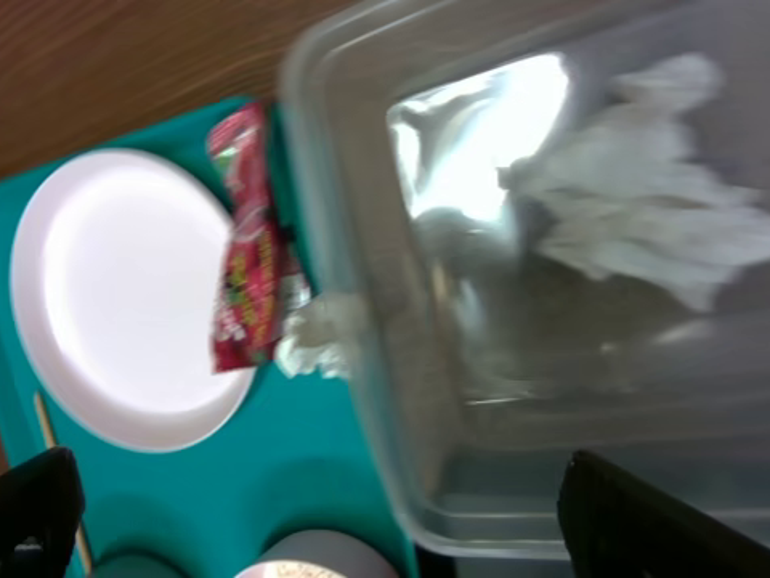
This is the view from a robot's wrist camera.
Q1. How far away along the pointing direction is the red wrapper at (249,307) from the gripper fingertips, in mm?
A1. Roughly 159 mm.

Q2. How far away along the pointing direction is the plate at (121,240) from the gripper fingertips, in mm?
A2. Roughly 233 mm.

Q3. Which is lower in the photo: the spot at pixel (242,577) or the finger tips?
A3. In the photo, the spot at pixel (242,577) appears lower than the finger tips.

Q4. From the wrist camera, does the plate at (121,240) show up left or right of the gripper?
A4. The answer is left.

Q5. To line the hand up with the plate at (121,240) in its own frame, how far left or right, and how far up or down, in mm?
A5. To center the plate at (121,240) on the tool axis, the gripper moves 124 mm to the left and 36 mm down.

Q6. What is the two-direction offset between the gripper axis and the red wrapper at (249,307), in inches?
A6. Move 1.4 in to the left and 1.8 in down.

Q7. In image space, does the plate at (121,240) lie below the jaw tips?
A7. No.

